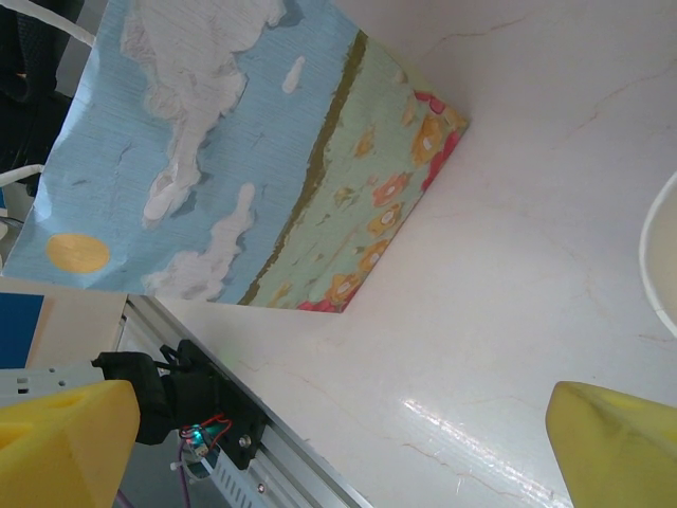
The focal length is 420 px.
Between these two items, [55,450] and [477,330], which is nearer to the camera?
[55,450]

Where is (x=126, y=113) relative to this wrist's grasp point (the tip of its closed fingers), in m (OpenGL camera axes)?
(-0.094, 0.096, -0.089)

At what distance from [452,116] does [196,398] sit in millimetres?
397

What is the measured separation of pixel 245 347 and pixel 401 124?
0.33 meters

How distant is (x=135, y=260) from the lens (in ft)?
0.77

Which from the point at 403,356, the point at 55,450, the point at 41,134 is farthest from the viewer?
the point at 403,356

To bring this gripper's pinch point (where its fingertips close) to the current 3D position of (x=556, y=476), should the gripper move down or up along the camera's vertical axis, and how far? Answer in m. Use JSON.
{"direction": "down", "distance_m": 0.111}

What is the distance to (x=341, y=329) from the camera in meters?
0.41

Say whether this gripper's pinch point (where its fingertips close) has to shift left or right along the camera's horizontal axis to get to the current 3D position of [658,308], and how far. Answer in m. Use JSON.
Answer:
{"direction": "right", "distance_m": 0.102}

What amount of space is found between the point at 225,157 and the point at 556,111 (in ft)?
0.79

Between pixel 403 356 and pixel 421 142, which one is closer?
pixel 421 142

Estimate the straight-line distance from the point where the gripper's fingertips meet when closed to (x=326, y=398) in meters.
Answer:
0.33

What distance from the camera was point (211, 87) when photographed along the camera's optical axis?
0.20m

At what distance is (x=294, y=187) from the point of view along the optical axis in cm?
26.7

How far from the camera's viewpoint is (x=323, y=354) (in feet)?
1.37

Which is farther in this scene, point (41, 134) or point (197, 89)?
point (41, 134)

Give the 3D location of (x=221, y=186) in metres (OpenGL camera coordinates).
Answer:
(-0.065, 0.038, -0.234)

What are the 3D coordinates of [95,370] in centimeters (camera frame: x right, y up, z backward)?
(-23.2, -11.3, -39.7)

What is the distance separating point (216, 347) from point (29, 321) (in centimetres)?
33.0

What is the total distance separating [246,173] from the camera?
0.783 feet

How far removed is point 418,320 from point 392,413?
8.3cm

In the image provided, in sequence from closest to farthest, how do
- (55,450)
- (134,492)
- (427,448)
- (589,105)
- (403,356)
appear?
1. (55,450)
2. (589,105)
3. (427,448)
4. (403,356)
5. (134,492)

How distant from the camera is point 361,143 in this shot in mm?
278

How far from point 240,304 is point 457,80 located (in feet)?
0.87

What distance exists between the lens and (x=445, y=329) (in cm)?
33.5

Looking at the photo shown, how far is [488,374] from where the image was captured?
0.31 m

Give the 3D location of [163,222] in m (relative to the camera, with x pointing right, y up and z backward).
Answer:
(-0.094, 0.017, -0.226)
